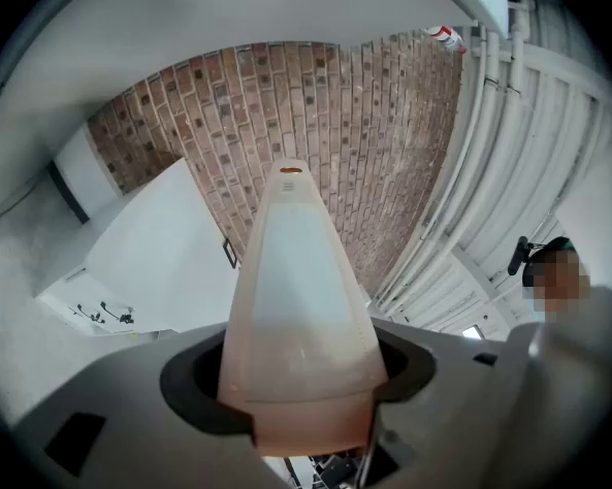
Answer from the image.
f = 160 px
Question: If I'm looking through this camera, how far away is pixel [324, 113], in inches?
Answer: Maybe 23.5 in.

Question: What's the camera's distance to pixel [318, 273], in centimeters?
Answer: Approximately 10.1 cm.

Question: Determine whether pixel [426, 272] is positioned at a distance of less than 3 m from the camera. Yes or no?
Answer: yes

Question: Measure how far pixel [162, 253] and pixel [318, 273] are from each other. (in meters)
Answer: It comes to 0.442 m.

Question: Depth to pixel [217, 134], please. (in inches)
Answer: 20.2 in.

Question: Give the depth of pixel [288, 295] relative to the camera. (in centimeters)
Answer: Looks like 9.0 cm.

